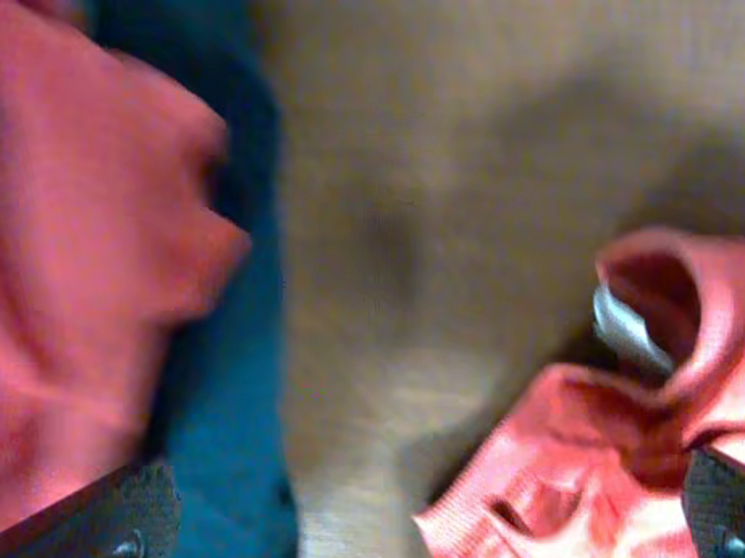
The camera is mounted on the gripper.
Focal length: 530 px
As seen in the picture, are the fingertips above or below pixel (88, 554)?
The fingertips appear above pixel (88, 554) in the picture.
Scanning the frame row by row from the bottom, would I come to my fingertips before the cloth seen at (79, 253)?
Yes.
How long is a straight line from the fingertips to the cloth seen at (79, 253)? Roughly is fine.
I'd put it at 7 cm.
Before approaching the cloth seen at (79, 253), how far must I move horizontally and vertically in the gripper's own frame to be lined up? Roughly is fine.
The gripper should go 6 cm left and 4 cm up.
